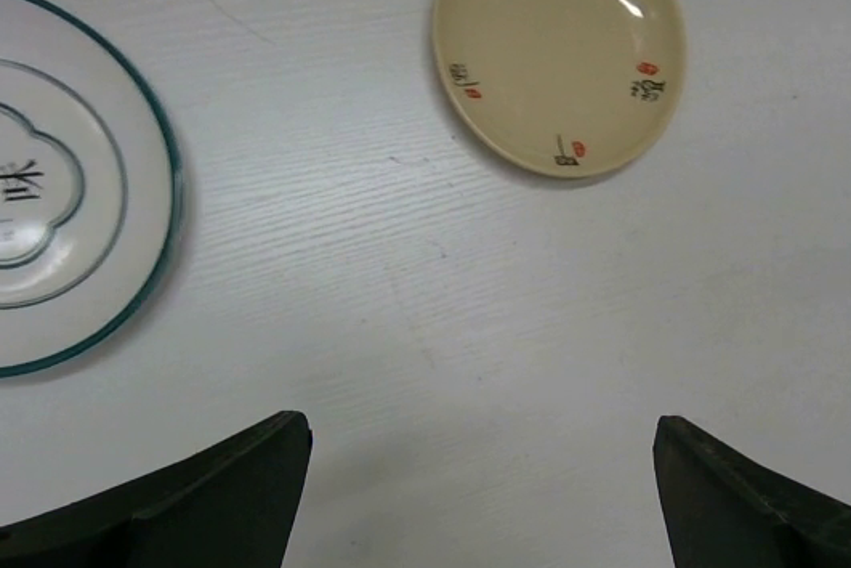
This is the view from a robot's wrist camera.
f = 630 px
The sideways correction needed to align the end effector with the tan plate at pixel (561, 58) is 3.9 cm to the right.
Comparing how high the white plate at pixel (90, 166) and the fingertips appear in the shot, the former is higher.
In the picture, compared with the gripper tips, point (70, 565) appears lower.
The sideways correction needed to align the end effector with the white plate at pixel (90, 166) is 19.7 cm to the left.
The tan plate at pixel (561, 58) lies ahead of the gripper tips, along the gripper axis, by 28.3 cm.
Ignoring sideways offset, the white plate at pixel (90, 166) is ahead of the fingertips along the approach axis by 18.3 cm.
